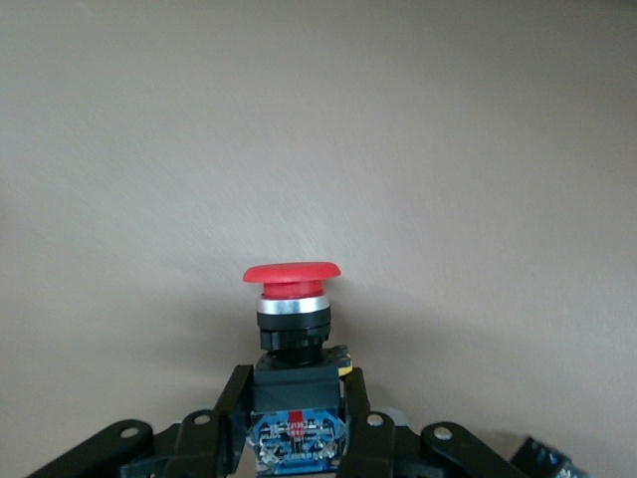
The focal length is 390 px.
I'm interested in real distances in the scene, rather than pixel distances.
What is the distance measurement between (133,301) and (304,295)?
0.09 meters

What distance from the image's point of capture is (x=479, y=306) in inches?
7.48

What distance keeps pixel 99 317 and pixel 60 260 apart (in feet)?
0.11

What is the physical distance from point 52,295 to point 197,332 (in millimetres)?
72

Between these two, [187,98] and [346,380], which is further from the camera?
[187,98]

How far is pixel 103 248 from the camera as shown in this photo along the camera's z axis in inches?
7.33

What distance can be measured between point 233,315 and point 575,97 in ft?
0.69

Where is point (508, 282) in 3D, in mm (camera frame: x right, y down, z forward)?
(93, 19, 192)

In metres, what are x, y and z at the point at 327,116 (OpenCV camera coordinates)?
(0.003, -0.065, 0.196)

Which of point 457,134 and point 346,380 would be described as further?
point 457,134

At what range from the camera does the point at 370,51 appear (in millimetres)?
200

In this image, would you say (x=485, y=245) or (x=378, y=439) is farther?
(x=485, y=245)

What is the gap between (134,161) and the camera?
191 millimetres

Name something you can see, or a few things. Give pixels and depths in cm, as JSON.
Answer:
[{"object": "red button", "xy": [293, 339], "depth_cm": 14.7}]

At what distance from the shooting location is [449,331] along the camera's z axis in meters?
0.19

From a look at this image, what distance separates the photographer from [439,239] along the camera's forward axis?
0.631 feet

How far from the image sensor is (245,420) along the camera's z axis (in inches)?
5.62

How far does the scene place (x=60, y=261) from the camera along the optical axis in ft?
0.61
